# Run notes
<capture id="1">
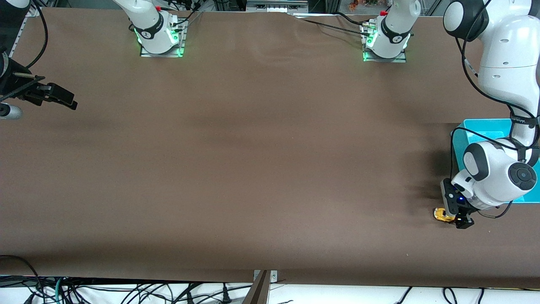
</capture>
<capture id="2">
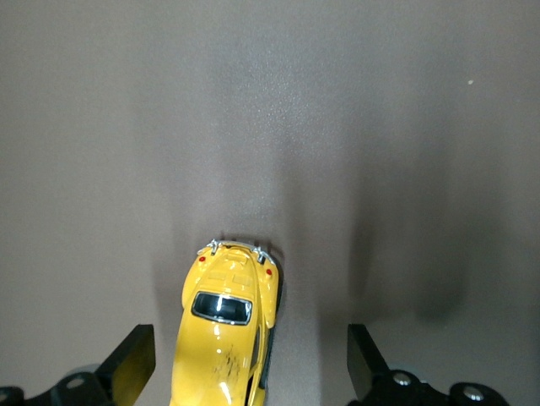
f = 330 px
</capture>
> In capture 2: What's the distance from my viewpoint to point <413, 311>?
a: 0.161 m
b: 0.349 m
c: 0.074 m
a
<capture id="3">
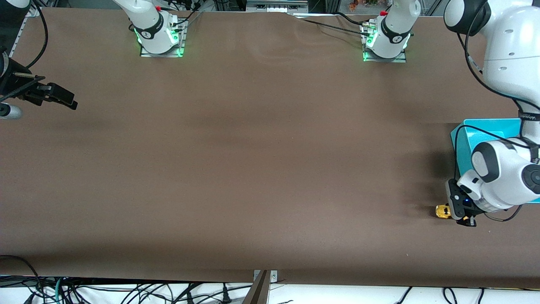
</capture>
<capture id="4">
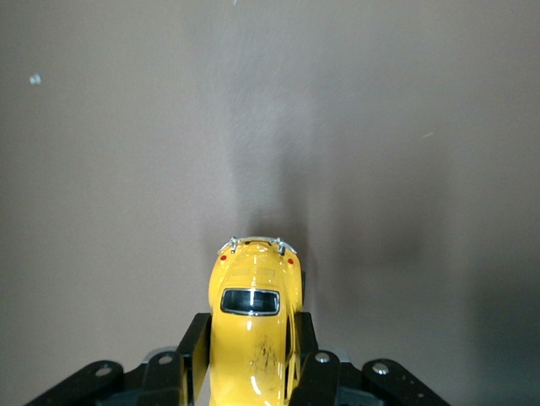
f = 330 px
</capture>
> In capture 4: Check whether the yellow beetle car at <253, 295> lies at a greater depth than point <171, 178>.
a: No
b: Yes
a
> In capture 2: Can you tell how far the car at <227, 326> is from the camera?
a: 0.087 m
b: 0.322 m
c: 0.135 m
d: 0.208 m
c
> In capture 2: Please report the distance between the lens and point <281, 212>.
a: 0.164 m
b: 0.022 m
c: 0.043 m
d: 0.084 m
a
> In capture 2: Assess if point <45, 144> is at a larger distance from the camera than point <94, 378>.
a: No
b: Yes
b
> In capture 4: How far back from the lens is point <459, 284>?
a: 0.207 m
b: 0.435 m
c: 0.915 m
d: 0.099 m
a
